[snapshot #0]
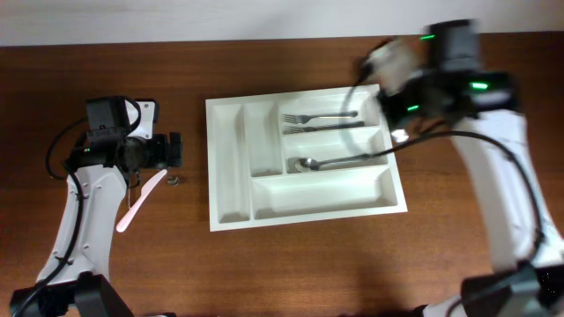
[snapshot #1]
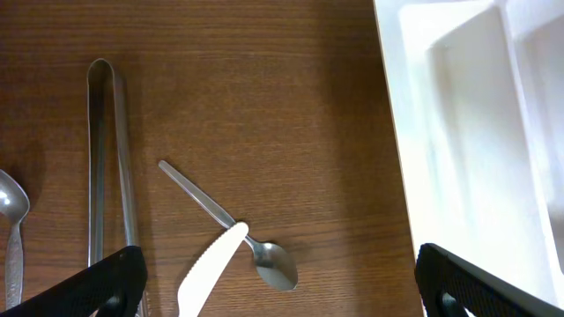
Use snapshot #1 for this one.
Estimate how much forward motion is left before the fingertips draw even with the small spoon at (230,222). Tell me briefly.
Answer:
Estimated 4.3 inches.
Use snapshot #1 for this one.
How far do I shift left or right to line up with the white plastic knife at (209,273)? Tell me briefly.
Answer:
2.2 inches to the left, approximately.
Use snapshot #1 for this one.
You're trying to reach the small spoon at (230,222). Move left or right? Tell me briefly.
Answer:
That's left.
